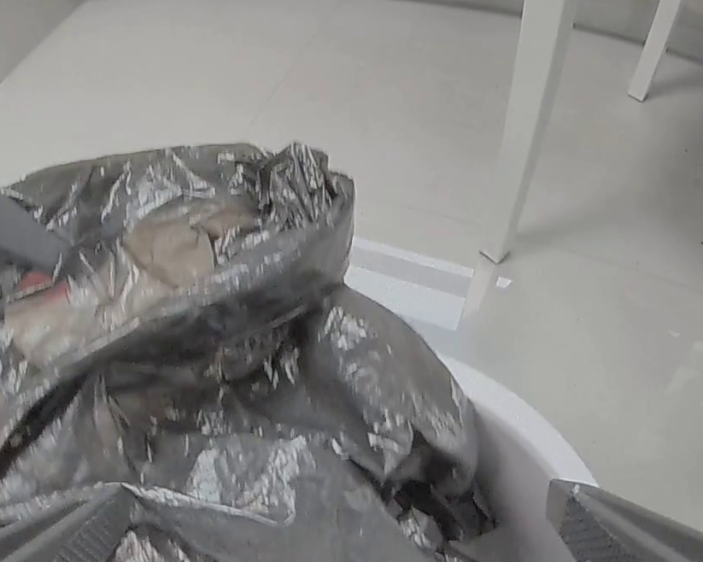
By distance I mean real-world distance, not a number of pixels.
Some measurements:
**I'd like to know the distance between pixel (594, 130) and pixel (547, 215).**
~17.1 centimeters

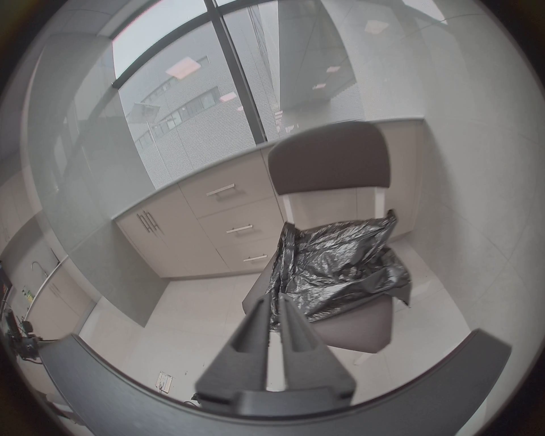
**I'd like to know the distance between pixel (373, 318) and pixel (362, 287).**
~7.3 centimeters

